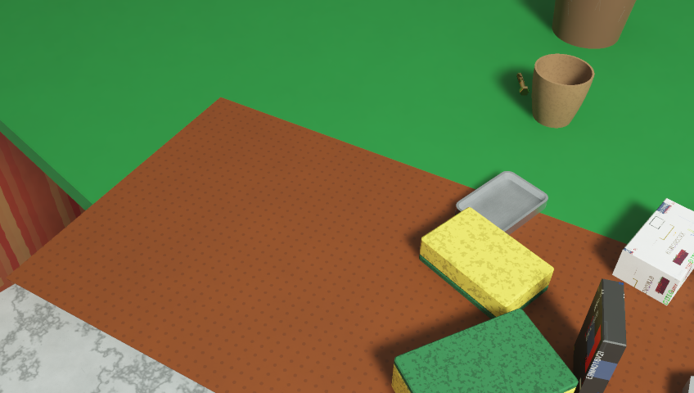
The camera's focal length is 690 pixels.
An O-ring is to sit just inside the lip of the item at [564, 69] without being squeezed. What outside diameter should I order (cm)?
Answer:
5 centimeters.
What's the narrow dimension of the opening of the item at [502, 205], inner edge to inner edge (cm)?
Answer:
5 centimeters.
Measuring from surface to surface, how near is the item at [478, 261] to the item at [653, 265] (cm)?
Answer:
6 centimeters.
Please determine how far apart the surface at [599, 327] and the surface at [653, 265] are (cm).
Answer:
13 centimeters.
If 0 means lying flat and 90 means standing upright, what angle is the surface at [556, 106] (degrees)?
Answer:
81 degrees.
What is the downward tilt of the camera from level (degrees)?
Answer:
44 degrees.
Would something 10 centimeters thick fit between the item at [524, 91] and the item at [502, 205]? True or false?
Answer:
True.
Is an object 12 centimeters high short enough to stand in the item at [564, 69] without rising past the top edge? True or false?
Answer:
False.
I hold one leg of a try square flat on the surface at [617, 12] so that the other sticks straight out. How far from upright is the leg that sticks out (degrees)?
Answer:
84 degrees.
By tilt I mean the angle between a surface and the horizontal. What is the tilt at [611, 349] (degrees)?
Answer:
90 degrees.
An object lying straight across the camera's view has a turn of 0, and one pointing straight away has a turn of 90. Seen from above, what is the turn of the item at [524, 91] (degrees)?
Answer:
90 degrees.
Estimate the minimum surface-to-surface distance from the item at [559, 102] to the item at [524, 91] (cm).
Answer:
2 centimeters.
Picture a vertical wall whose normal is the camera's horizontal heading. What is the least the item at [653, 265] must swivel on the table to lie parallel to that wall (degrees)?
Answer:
48 degrees.
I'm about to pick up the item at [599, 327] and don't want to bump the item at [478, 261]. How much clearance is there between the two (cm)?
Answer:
5 centimeters.
